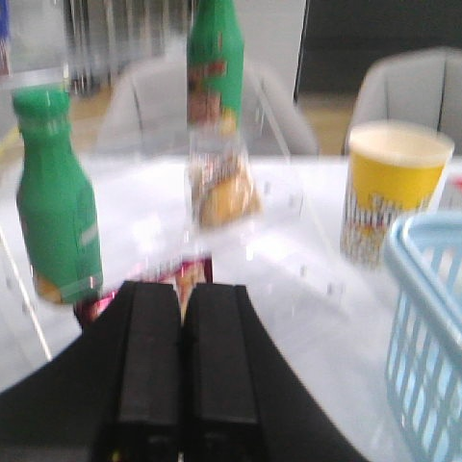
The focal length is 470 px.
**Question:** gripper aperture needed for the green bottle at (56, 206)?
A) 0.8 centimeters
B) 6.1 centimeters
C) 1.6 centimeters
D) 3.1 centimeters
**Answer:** B

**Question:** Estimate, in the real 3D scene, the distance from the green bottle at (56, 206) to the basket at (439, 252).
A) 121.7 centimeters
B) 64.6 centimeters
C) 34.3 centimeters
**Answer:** C

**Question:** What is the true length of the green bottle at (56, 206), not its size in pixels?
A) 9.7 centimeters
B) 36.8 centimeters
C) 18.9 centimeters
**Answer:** C

